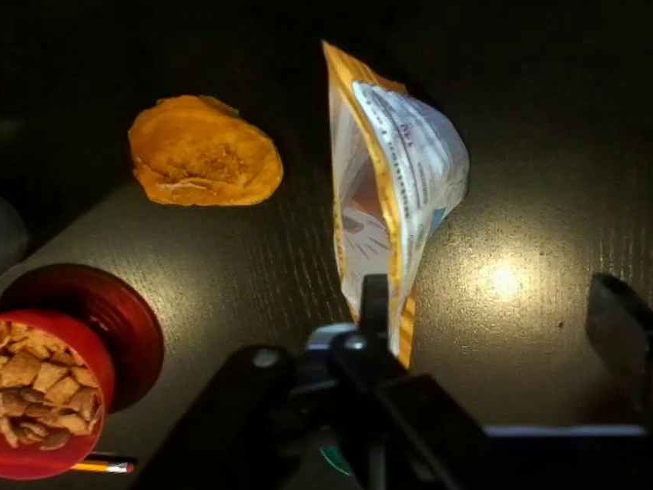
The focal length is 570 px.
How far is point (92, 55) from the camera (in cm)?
36.2
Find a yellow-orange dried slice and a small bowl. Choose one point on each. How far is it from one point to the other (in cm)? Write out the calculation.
Yellow-orange dried slice: pixel (205, 158), depth ≈ 37.6 cm
Small bowl: pixel (21, 464), depth ≈ 39.6 cm
Difference in the image plane ≈ 25.2 cm
Depth difference = 39.6 − 37.6 = 2.0 cm
Total distance = √(difference in the image plane² + depth difference²) = √(25.2² + 2.0²) = 25.3 cm
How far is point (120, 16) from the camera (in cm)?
35.6
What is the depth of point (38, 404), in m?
0.402
